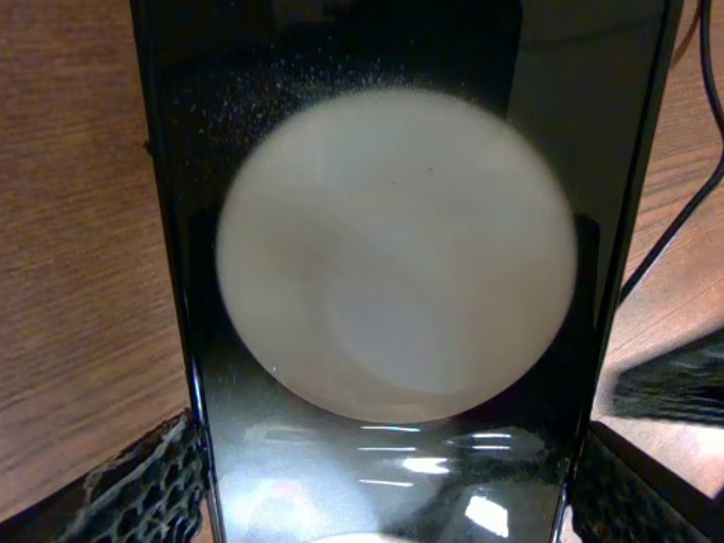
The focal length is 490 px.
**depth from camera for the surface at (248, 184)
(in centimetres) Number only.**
8.1

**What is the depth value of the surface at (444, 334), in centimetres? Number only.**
8.8

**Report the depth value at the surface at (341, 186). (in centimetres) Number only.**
8.1

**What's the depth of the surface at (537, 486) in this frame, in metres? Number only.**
0.098

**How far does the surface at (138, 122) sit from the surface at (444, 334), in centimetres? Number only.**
9.5

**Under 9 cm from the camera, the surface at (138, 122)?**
No

